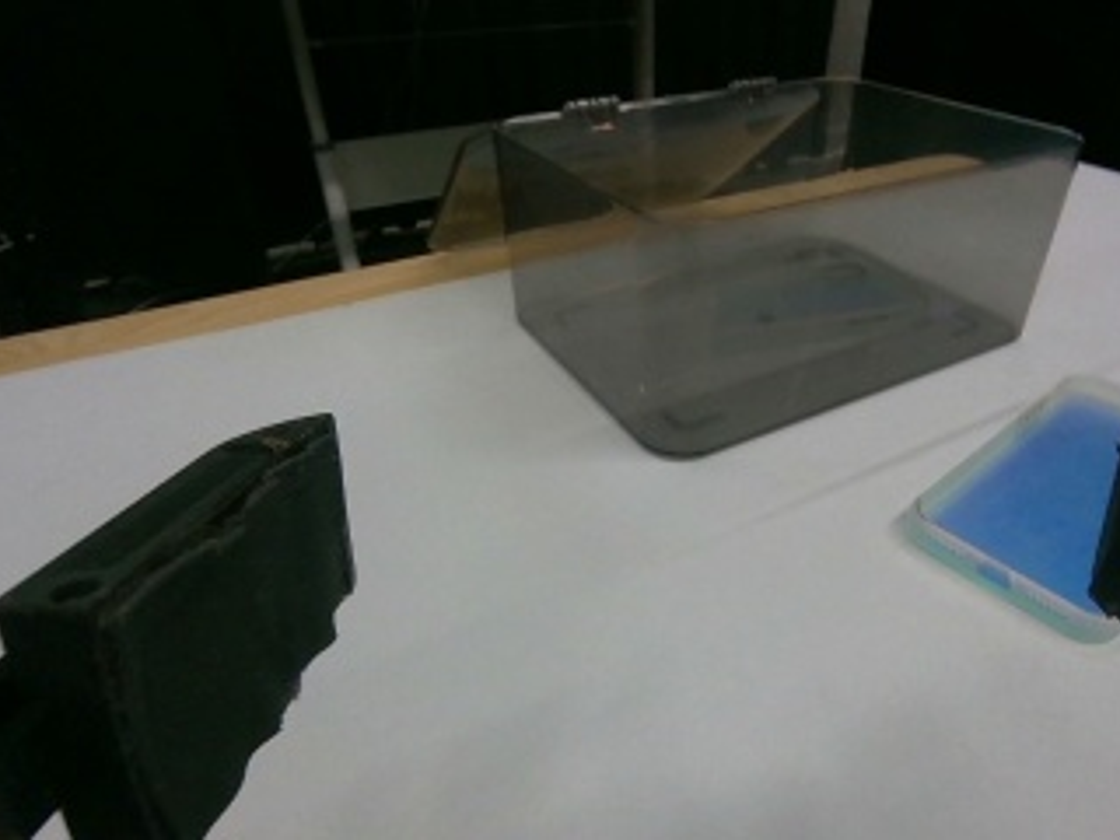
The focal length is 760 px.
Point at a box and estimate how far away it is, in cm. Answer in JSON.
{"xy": [778, 236], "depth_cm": 26.7}
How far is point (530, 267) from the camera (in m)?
0.36
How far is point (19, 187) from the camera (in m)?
1.53
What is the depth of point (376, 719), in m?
0.21
